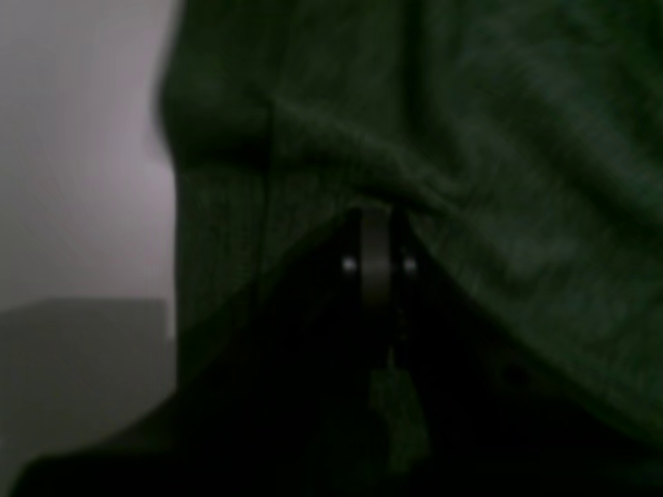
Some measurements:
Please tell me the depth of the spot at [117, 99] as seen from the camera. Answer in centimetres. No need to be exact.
About 11 centimetres
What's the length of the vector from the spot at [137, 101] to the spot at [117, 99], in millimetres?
About 5 millimetres
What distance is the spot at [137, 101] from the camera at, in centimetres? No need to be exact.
About 11 centimetres
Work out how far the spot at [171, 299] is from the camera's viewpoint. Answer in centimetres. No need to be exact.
About 11 centimetres
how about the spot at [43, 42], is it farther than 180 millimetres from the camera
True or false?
False
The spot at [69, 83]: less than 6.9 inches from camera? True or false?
True
